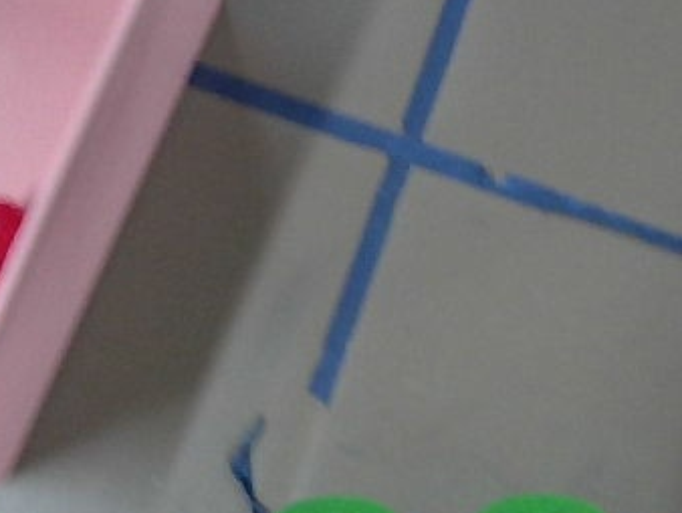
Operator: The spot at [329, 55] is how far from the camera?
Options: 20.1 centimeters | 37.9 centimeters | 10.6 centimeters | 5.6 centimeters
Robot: 37.9 centimeters
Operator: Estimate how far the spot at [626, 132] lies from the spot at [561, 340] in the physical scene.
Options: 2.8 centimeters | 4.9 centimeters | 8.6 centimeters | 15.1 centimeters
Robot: 8.6 centimeters
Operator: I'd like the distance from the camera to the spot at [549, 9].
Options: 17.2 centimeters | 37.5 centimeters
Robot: 37.5 centimeters
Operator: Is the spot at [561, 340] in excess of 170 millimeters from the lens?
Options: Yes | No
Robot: Yes
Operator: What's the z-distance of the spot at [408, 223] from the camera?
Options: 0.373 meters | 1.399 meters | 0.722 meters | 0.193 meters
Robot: 0.373 meters
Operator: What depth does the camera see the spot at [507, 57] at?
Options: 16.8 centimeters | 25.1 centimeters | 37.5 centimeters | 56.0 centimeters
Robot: 37.5 centimeters
